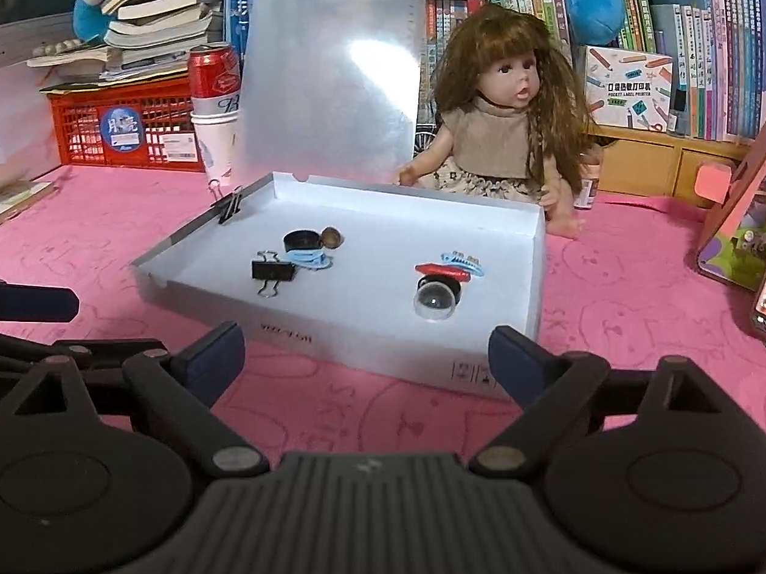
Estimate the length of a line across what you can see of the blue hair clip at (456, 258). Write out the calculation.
Physical size ≈ 3.6 cm
Edge pixels: (443, 253), (482, 270)
Size in pixels = √((482 - 443)² + (270 - 253)²) = 43 px
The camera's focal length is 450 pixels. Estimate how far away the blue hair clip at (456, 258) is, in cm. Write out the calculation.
Distance = focal length × physical size / size in pixels = 450 × 3.6 / 43 = 37.7 cm
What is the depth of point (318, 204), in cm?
49.5
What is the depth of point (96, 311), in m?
0.321
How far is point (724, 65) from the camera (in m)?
0.429
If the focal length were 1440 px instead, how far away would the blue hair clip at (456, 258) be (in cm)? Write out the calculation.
Distance = focal length × physical size / size in pixels = 1440 × 3.6 / 43 = 120.6 cm
